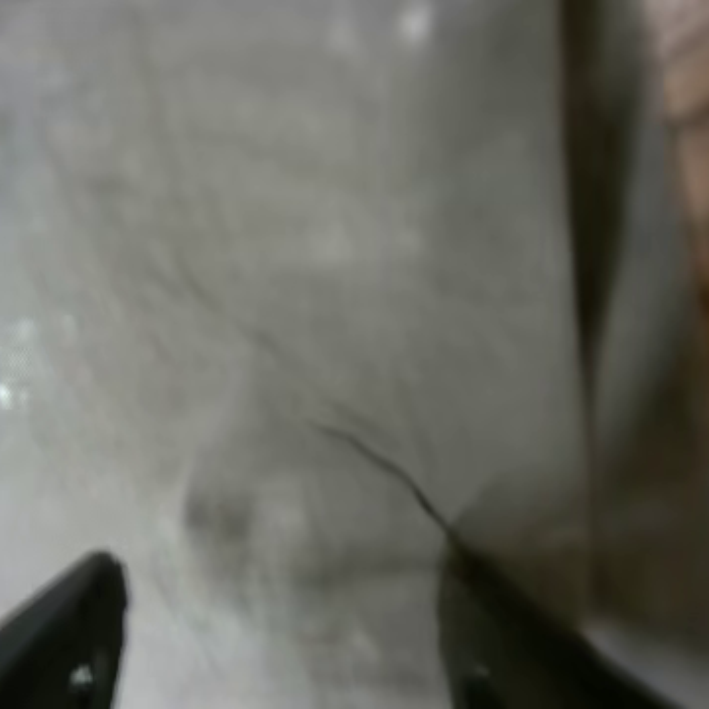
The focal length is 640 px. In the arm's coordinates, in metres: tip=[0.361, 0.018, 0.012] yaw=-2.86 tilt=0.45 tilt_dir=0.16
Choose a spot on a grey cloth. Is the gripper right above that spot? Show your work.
Grey cloth: pixel (188, 245)
Going straight down, the gripper lands at: (334, 505)
Offset right in the image ~ -0.028 m
Offset up in the image ~ 0.044 m
Image right, in the arm's axes = (cos(yaw), sin(yaw)) = (cos(-2.86), sin(-2.86)) = (-0.961, -0.278)
Image up, in the arm's axes = (-sin(yaw), cos(yaw)) = (0.278, -0.961)
Move = offset right * image right + offset up * image up = -0.028 * (-0.961, -0.278) + 0.044 * (0.278, -0.961) = (0.039, -0.034) m
Goal = tip + move = (0.361, 0.018) + (0.039, -0.034) = (0.400, -0.016) m
Distance to move = sqrt(0.039**2 + (-0.034)**2) = 0.052 m
Lined up (within 0.02 m)? 0.052 >= 0.02, so no
